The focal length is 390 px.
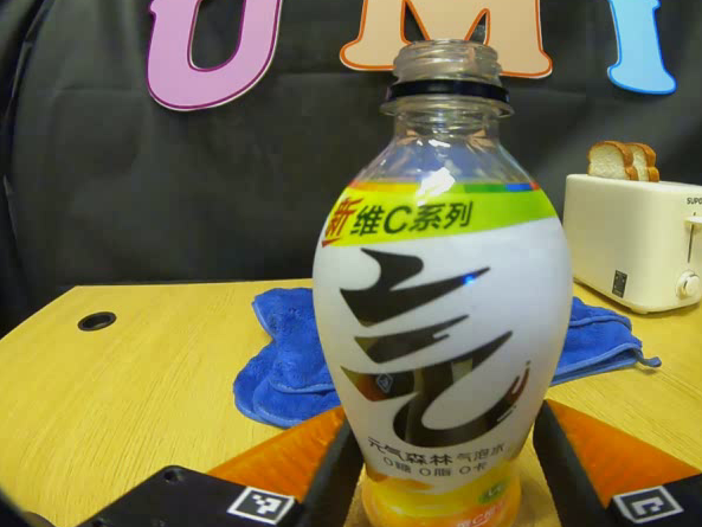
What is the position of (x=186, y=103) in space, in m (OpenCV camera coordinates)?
(-0.298, -0.291, 0.552)

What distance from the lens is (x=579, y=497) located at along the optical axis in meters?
0.07

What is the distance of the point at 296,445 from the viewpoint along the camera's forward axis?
0.11 m

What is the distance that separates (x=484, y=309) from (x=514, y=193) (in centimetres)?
3.1

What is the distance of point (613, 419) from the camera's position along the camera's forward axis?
199 mm

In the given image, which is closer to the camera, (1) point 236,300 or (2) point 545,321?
(2) point 545,321

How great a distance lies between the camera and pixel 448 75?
8.0 cm

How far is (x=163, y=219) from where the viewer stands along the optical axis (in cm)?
61.0

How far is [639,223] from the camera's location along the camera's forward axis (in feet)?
1.05

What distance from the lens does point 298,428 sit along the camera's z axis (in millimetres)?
124

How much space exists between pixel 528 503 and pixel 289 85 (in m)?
0.63

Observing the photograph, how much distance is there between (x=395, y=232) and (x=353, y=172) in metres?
0.53

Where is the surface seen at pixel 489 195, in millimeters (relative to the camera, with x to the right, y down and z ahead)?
(29, -17, 77)

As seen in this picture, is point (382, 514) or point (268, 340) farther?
point (268, 340)

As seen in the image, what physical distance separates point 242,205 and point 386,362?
0.57m

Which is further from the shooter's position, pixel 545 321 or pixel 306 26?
pixel 306 26

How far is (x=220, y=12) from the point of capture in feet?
1.63
